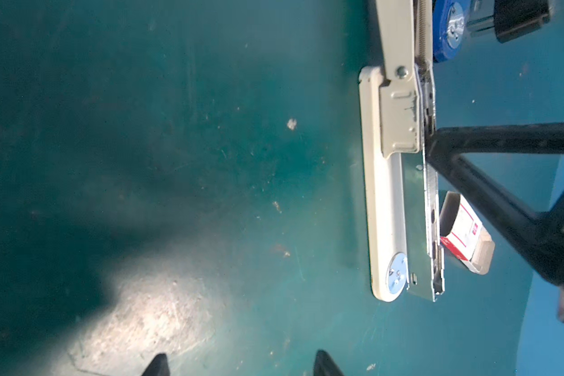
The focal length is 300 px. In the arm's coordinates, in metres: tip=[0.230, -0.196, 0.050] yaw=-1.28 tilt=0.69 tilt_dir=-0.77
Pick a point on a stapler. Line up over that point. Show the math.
Stapler: at (387, 183)
Spot straight below the gripper: (179, 307)
Error right in the image ≈ 0.131 m
Error up in the image ≈ 0.041 m
Image right, in the arm's axes = (cos(yaw), sin(yaw)) = (cos(-1.28), sin(-1.28)) = (0.287, -0.958)
Image up, in the arm's axes = (-sin(yaw), cos(yaw)) = (0.958, 0.287)
Move = error right · image right + error up · image up = 0.131 · (0.287, -0.958) + 0.041 · (0.958, 0.287) = (0.077, -0.114) m
Goal = tip + move = (0.230, -0.196) + (0.077, -0.114) = (0.307, -0.310) m
Length of the move = √(0.077² + (-0.114)²) = 0.138 m
Lined up to begin with (within 0.02 m)? 0.138 ≥ 0.02, so no
